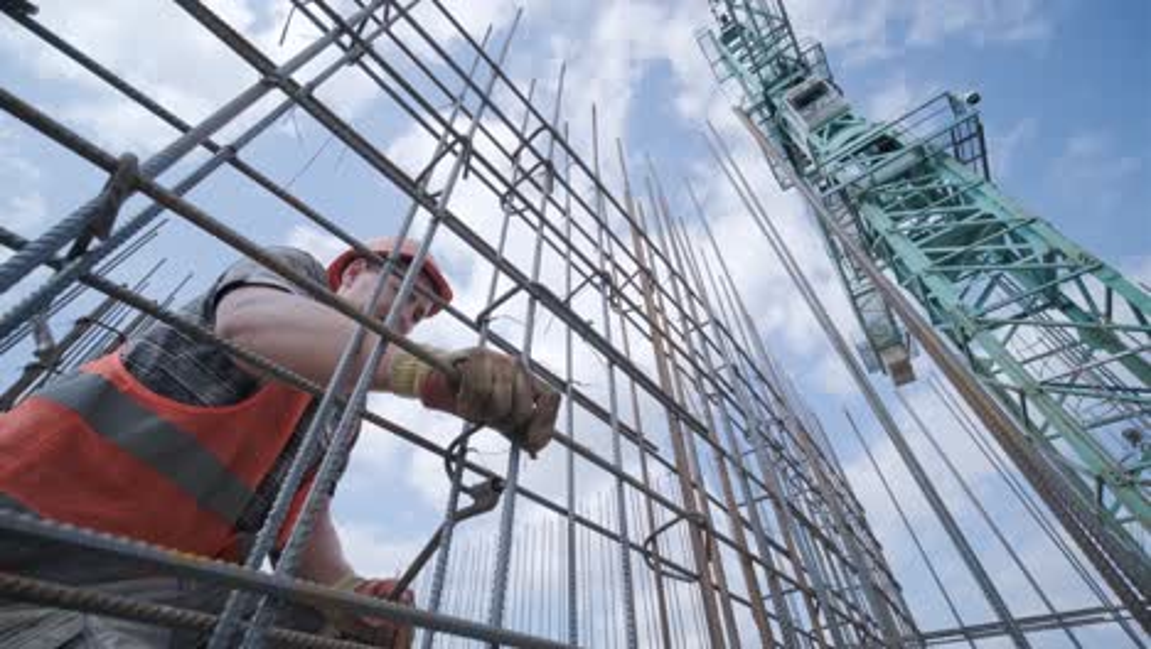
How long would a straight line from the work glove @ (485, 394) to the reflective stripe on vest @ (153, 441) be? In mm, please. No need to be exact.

411

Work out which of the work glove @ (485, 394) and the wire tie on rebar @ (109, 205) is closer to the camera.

wire tie on rebar

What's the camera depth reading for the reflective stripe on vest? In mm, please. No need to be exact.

780

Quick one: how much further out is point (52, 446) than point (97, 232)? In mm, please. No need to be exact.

179

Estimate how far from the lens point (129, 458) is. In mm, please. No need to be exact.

761

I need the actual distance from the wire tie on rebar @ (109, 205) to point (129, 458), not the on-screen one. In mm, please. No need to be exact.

358

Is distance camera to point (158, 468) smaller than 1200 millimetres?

yep

